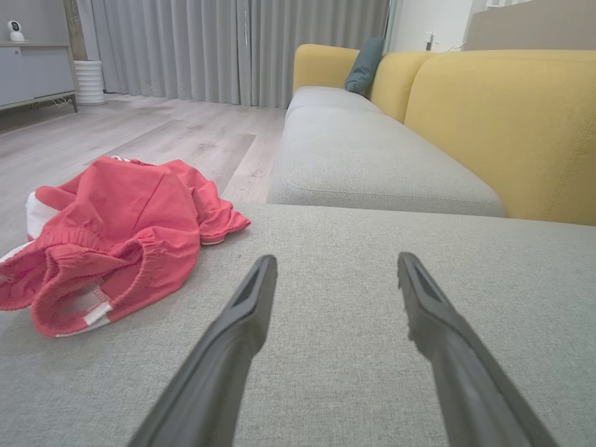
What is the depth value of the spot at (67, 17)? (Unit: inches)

109.2

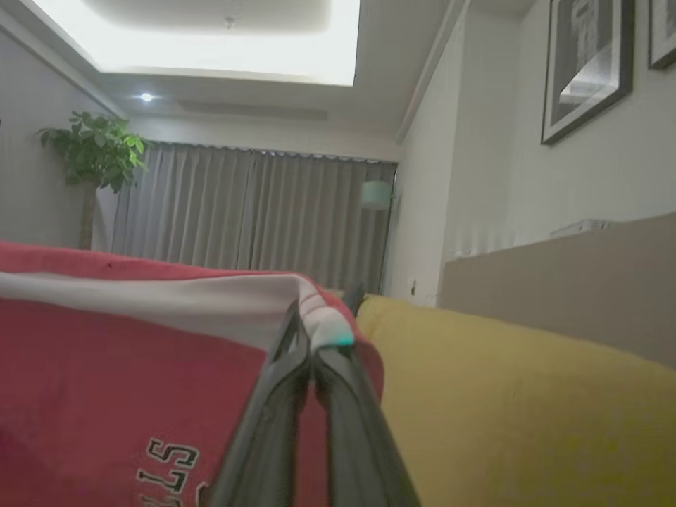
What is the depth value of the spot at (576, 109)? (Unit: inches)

48.7

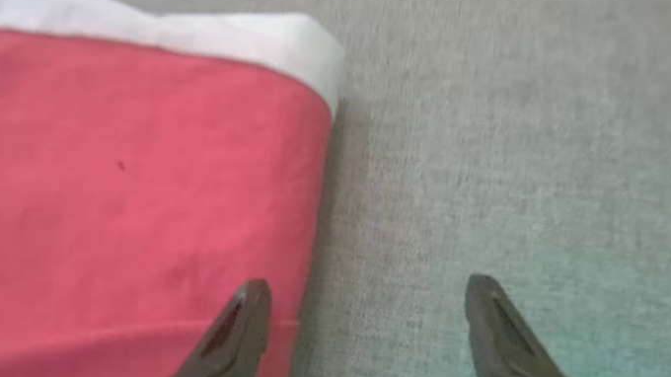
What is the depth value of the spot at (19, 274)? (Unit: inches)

4.4

